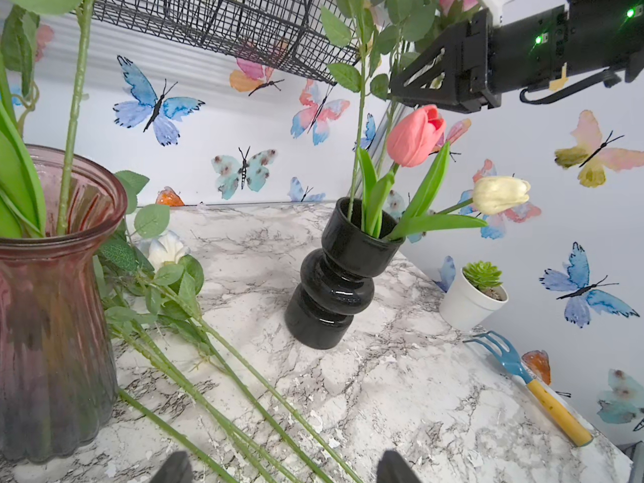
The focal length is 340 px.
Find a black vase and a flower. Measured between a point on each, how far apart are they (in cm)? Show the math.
Black vase: at (336, 289), depth ≈ 42.5 cm
Flower: at (413, 138), depth ≈ 26.0 cm
Gap in the image plane ≈ 12.1 cm
Depth gap = 42.5 − 26.0 = 16.5 cm
Total distance = √(gap in the image plane² + depth gap²) = √(12.1² + 16.5²) = 20.5 cm
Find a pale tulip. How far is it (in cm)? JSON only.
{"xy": [501, 193], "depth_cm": 30.0}
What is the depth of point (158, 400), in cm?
34.9
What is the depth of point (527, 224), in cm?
67.0
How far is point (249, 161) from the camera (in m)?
0.682
